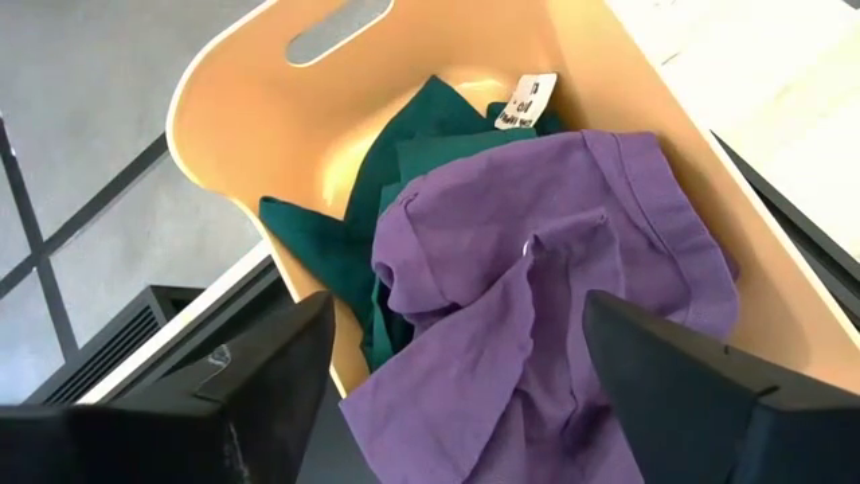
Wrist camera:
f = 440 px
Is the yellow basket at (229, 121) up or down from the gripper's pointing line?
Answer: up
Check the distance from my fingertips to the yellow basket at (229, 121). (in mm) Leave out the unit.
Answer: 172
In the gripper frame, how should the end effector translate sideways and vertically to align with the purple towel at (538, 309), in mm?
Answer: 32 to the right; 29 down
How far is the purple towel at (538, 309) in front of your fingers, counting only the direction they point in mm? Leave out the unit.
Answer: 55
